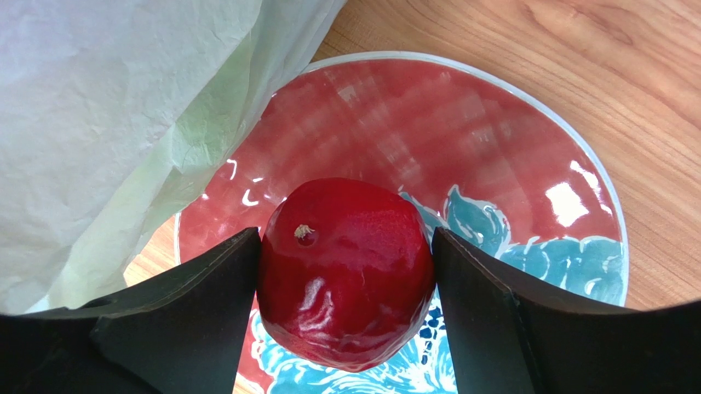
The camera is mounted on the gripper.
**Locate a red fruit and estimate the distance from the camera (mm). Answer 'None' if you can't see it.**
column 349, row 300, 115 mm

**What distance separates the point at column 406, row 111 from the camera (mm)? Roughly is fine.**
150

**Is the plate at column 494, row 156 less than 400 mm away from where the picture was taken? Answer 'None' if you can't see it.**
Yes.

